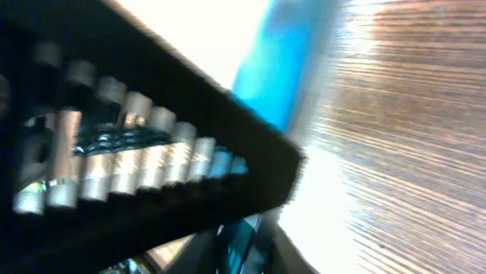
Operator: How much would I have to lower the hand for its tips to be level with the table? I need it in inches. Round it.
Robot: around 4in
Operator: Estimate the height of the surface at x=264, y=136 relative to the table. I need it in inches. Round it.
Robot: around 5in
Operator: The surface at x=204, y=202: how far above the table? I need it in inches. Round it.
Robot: around 5in
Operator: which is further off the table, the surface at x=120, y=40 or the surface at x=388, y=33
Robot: the surface at x=120, y=40
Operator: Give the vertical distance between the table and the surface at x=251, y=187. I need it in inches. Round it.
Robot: around 5in
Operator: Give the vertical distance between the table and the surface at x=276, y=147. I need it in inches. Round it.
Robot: around 5in
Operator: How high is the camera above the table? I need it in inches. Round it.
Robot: around 6in
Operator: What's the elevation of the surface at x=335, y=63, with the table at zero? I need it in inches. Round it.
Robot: around 0in
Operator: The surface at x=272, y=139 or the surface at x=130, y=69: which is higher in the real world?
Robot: the surface at x=130, y=69
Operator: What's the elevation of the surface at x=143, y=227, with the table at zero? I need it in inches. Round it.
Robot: around 6in
